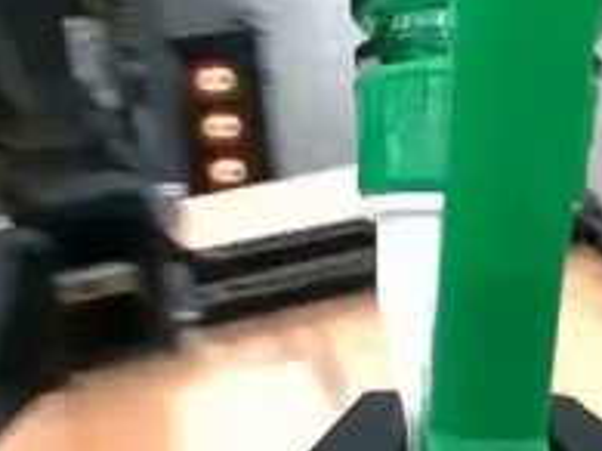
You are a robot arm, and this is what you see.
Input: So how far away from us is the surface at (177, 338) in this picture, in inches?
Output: It's 26.9 in away.
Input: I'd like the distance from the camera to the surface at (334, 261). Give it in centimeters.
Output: Maybe 72.9 cm.
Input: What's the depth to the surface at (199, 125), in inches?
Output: 88.1 in from the camera.
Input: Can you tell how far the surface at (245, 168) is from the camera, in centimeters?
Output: Close to 228.4 cm.
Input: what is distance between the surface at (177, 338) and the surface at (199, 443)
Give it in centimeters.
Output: I'd say 10.6 cm.
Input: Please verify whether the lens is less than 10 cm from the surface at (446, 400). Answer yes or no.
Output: yes
